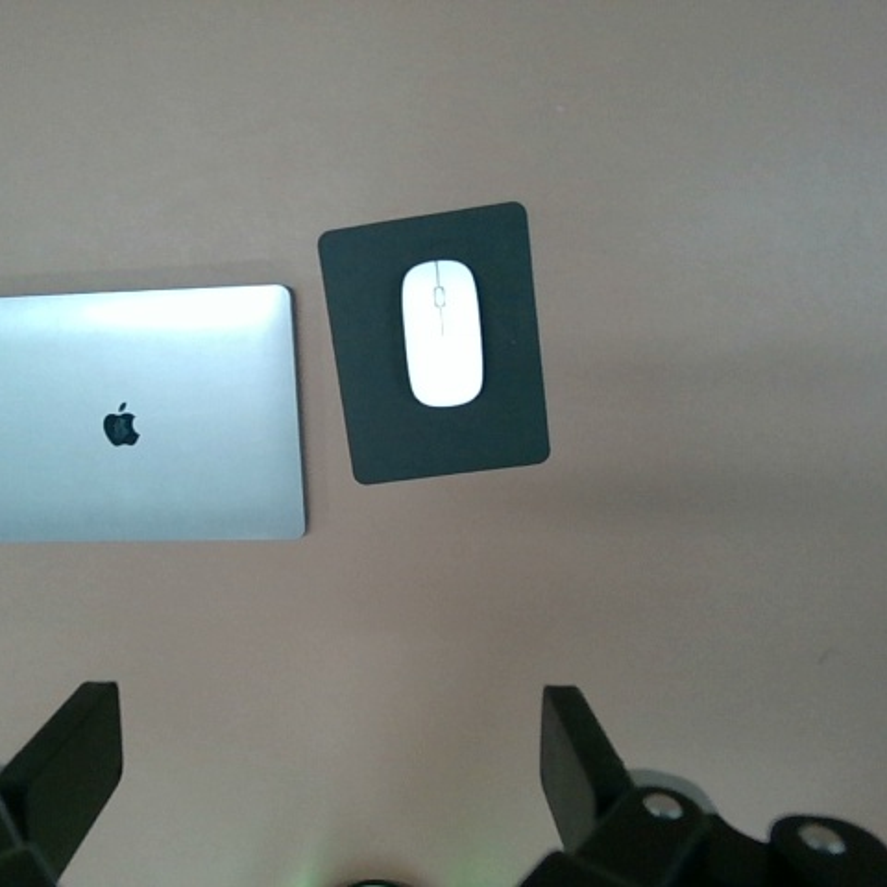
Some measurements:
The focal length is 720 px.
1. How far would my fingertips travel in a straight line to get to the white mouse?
43.4 cm
